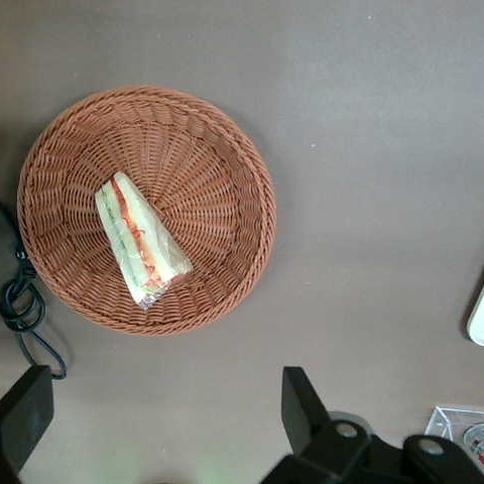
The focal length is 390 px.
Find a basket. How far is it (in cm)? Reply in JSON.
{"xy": [222, 131], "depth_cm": 41.7}
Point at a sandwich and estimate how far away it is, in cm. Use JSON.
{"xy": [140, 240], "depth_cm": 41.3}
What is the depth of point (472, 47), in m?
0.427
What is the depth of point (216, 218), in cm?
49.0
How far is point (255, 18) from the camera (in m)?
0.422
